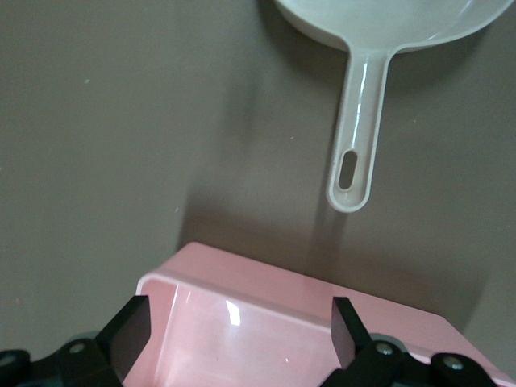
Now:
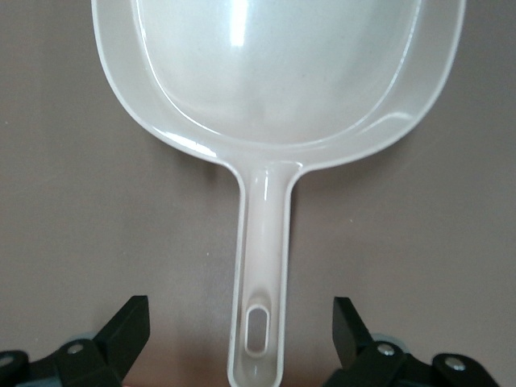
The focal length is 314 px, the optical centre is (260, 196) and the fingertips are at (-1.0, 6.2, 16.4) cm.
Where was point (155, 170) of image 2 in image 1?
[257, 57]
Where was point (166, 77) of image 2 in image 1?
out of view
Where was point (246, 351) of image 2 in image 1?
[338, 186]
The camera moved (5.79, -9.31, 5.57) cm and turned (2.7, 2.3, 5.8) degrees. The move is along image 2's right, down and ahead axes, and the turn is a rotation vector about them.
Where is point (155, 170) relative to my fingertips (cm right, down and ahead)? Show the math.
In image 1: (257, 57)
Lens distortion: small
With the camera's turn undone = (257, 57) rotated by (-2.7, -2.3, -5.8) degrees = (232, 76)
Parallax in y = 76 − 170 = -94 px
Pixels from centre = 76 − 196 = -120 px
Depth = (focal length × move down − pixels from centre × move ahead) ÷ parallax = (314 × (-9.31) − (-120) × 5.57) ÷ (-94) = (-2923.34 − (-668.4)) ÷ (-94) = -2254.94 ÷ (-94) = 24.0 cm
Right of the camera = (x − centre x) × depth ÷ focal length = (155 − 260) × 24.0 ÷ 314 = -8.0 cm
Down from the camera = (y − centre y) × depth ÷ focal length = (170 − 196) × 24.0 ÷ 314 = -2.0 cm
From the fingertips = (right, down, depth) − fingertips = (-8.0, -2.0, 24.0) − (-1.0, 6.2, 16.4) = (-7.0, -8.2, 7.6) cm
Between the fingers? no
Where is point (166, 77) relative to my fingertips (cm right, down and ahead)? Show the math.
In image 1: out of view, so can't triangulate
Estimated depth ≈ 23.0 cm
Right of the camera = (x − centre x) × depth ÷ focal length = (166 − 260) × 23.0 ÷ 314 = -6.9 cm
Down from the camera = (y − centre y) × depth ÷ focal length = (77 − 196) × 23.0 ÷ 314 = -8.7 cm
From the fingertips = (right, down, depth) − fingertips = (-6.9, -8.7, 23.0) − (-1.0, 6.2, 16.4) = (-5.9, -14.9, 6.6) cm
Between the fingers? no
